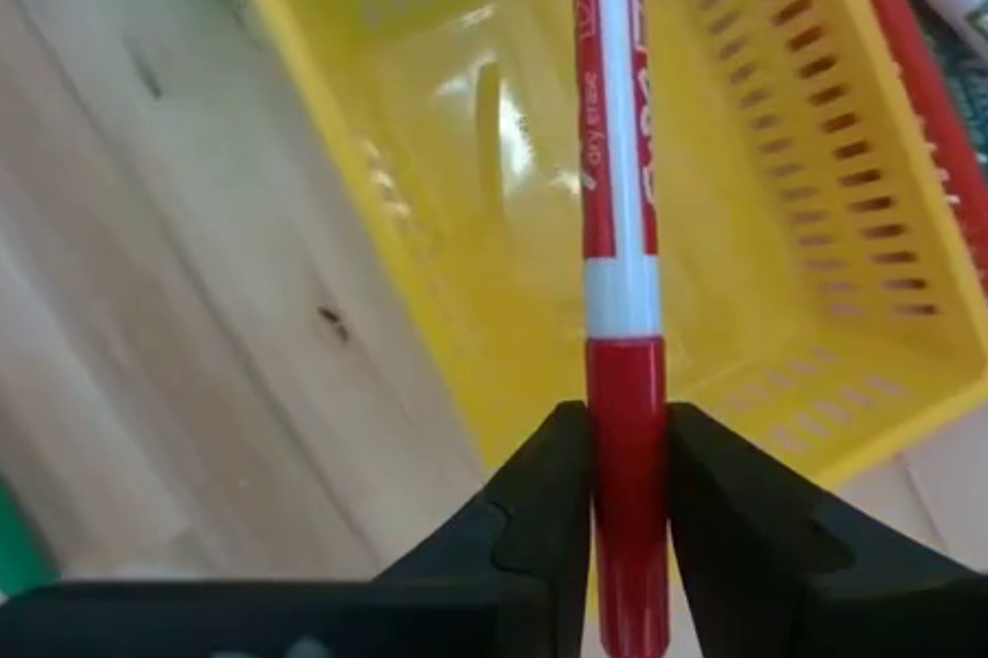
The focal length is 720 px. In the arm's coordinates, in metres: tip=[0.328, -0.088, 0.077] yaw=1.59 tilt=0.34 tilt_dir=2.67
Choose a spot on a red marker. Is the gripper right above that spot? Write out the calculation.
Red marker: at (621, 291)
Where the gripper would land: (624, 423)
Offset right in the image ≈ -0.004 m
Offset up in the image ≈ 0.021 m
Image right, in the arm's axes = (cos(yaw), sin(yaw)) = (cos(1.59), sin(1.59)) = (-0.019, 1.000)
Image up, in the arm's axes = (-sin(yaw), cos(yaw)) = (-1.000, -0.019)
Move = offset right * image right + offset up * image up = -0.004 * (-0.019, 1.000) + 0.021 * (-1.000, -0.019) = (-0.021, -0.004) m
Goal = tip + move = (0.328, -0.088) + (-0.021, -0.004) = (0.307, -0.092) m
Distance to move = sqrt((-0.021)^2 + (-0.004)^2) = 0.021 m
Lined up (within 0.02 m)? 0.021 >= 0.02, so no
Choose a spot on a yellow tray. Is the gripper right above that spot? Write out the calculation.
Yellow tray: at (835, 351)
Where the gripper would land: (624, 423)
Offset right in the image ≈ 0.081 m
Offset up in the image ≈ 0.000 m
Image right, in the arm's axes = (cos(yaw), sin(yaw)) = (cos(1.59), sin(1.59)) = (-0.019, 1.000)
Image up, in the arm's axes = (-sin(yaw), cos(yaw)) = (-1.000, -0.019)
Move = offset right * image right + offset up * image up = 0.081 * (-0.019, 1.000) + 0.000 * (-1.000, -0.019) = (-0.002, 0.081) m
Goal = tip + move = (0.328, -0.088) + (-0.002, 0.081) = (0.326, -0.007) m
Distance to move = sqrt((-0.002)^2 + 0.081^2) = 0.081 m
Lined up (within 0.02 m)? 0.081 >= 0.02, so no
